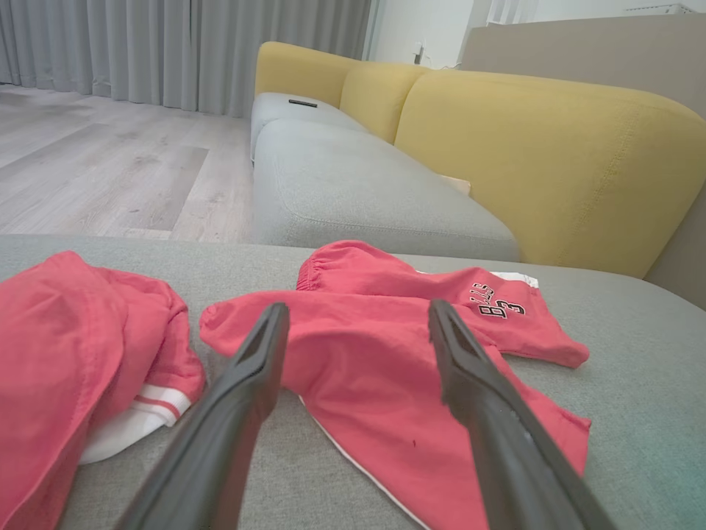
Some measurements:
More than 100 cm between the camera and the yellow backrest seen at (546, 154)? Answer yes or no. No.
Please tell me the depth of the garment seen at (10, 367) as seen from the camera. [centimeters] 15.3 cm.
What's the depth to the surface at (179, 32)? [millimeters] 3041 mm.
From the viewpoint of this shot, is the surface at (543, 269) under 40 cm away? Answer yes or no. No.
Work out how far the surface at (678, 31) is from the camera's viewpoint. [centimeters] 84.6 cm.
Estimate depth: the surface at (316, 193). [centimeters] 73.0 cm.
